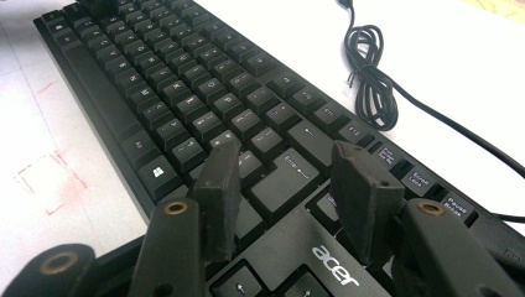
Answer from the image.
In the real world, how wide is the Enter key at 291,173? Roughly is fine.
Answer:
Best guess: 2 centimeters.
